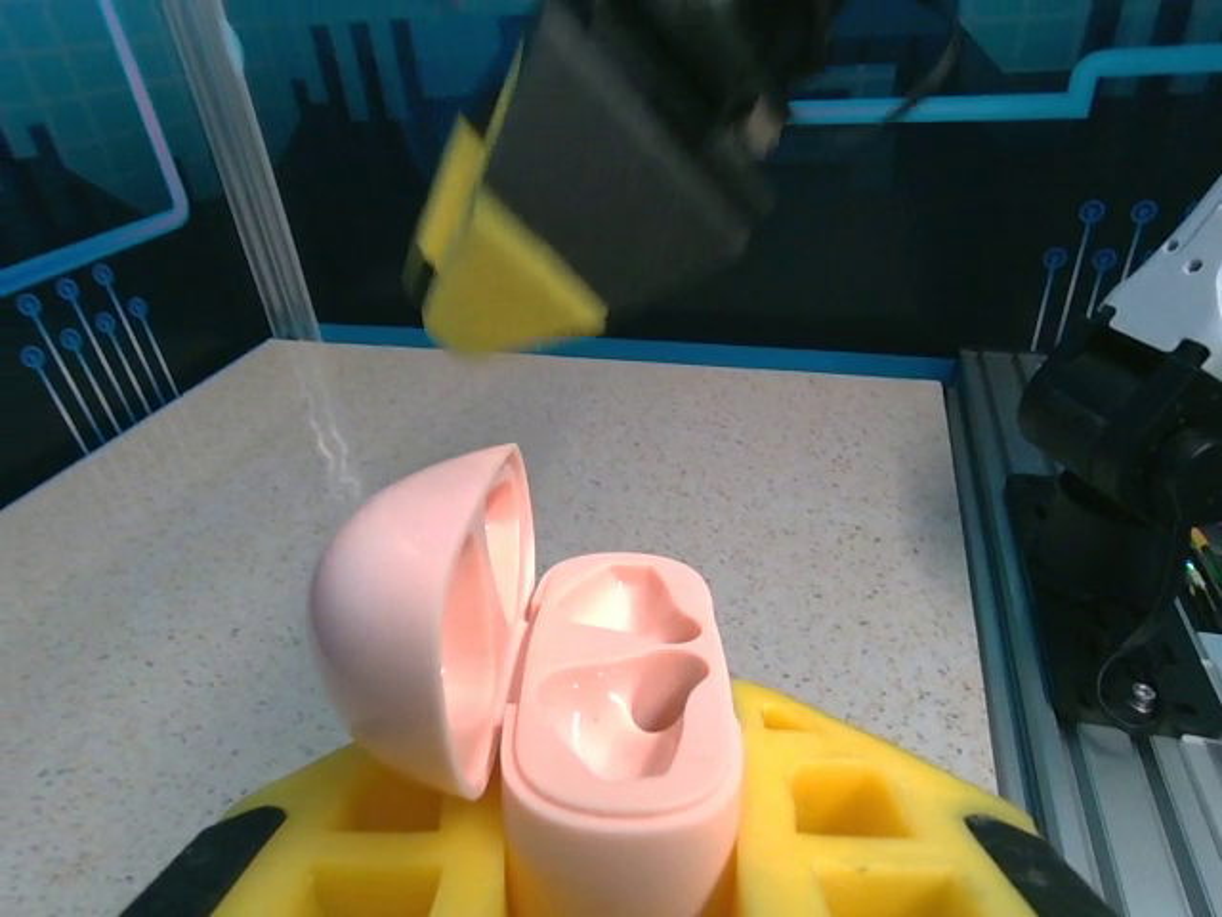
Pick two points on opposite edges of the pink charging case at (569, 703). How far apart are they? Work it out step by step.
Real size: about 4.3 cm
Endpoints: (378, 495), (725, 872)
Apparent size = sqrt((725 - 378)^2 + (872 - 495)^2) = 512 px
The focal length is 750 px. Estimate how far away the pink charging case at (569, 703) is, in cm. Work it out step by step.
Distance from the camera = focal length * real size / apparent size = 750 * 4.3 / 512 = 6.3 cm
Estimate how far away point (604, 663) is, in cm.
6.9
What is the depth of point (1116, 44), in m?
0.54
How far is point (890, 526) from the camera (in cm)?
48.1
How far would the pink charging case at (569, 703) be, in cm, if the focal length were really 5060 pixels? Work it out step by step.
Distance from the camera = focal length * real size / apparent size = 5060 * 4.3 / 512 = 42.5 cm
